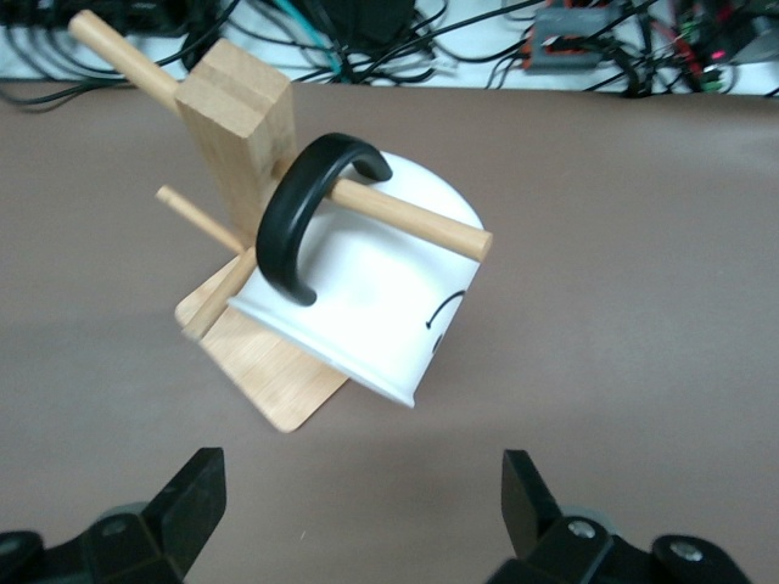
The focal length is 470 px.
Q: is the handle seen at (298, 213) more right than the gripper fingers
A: no
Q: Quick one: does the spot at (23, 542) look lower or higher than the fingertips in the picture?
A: The spot at (23, 542) is lower in the picture.
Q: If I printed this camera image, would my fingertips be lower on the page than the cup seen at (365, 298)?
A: Yes.
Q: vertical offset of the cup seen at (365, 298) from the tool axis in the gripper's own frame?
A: Move 60mm up.
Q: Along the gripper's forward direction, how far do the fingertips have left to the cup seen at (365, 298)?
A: Something like 20mm.
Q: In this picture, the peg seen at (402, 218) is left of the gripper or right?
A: For the peg seen at (402, 218), it's right.
